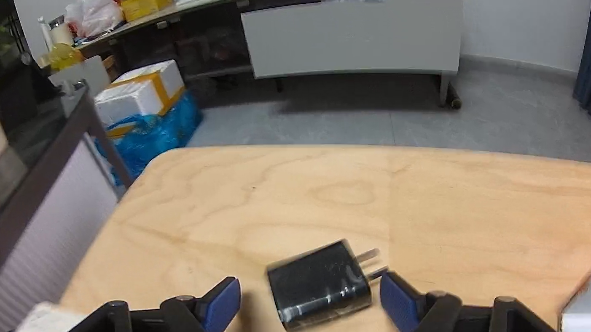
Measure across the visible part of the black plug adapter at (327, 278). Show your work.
Actual size: about 3.4 cm
Edges: (318, 249), (340, 316)
Size in pixels = sqrt((340 - 318)^2 + (316 - 249)^2) = 71 px
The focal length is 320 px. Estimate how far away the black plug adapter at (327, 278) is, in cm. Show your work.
Distance = focal length * actual size / size in pixels = 320 * 3.4 / 71 = 15.3 cm
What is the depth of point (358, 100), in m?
1.04
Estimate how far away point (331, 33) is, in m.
0.73
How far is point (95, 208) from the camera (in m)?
0.39
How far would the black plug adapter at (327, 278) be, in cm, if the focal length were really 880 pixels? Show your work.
Distance = focal length * actual size / size in pixels = 880 * 3.4 / 71 = 42.1 cm
